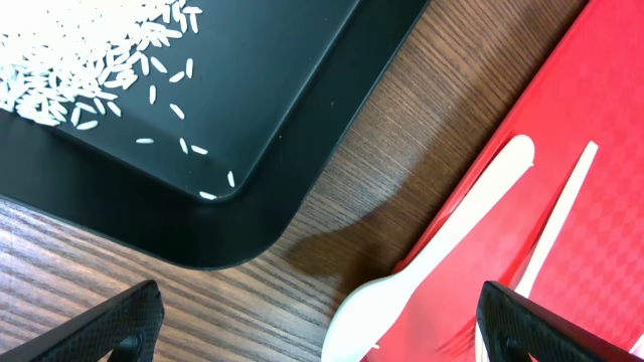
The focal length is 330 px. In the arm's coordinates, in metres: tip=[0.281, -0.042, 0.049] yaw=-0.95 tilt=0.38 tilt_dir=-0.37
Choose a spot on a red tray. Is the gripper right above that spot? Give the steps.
Red tray: pixel (580, 105)
Going straight down, the gripper lands at: (278, 221)
Gap right in the image ≈ 0.179 m
Gap up in the image ≈ 0.055 m
Image right, in the arm's axes = (cos(yaw), sin(yaw)) = (cos(-0.95), sin(-0.95)) = (0.582, -0.813)
Image up, in the arm's axes = (-sin(yaw), cos(yaw)) = (0.813, 0.582)
Move = gap right · image right + gap up · image up = 0.179 · (0.582, -0.813) + 0.055 · (0.813, 0.582) = (0.149, -0.114) m
New position = tip + move = (0.281, -0.042) + (0.149, -0.114) = (0.430, -0.156) m
Length of the move = √(0.149² + (-0.114)²) = 0.188 m
Lined up (within 0.02 m)? 0.188 ≥ 0.02, so no
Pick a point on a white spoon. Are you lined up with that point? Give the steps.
White spoon: pixel (367, 313)
Going straight down, the gripper lands at: (278, 221)
Gap right in the image ≈ 0.035 m
Gap up in the image ≈ -0.037 m
Image right, in the arm's axes = (cos(yaw), sin(yaw)) = (cos(-0.95), sin(-0.95)) = (0.582, -0.813)
Image up, in the arm's axes = (-sin(yaw), cos(yaw)) = (0.813, 0.582)
Move = gap right · image right + gap up · image up = 0.035 · (0.582, -0.813) + (-0.037) · (0.813, 0.582) = (-0.010, -0.050) m
New position = tip + move = (0.281, -0.042) + (-0.010, -0.050) = (0.271, -0.092) m
Length of the move = √((-0.010)² + (-0.050)²) = 0.051 m
Lined up (within 0.02 m)? 0.051 ≥ 0.02, so no
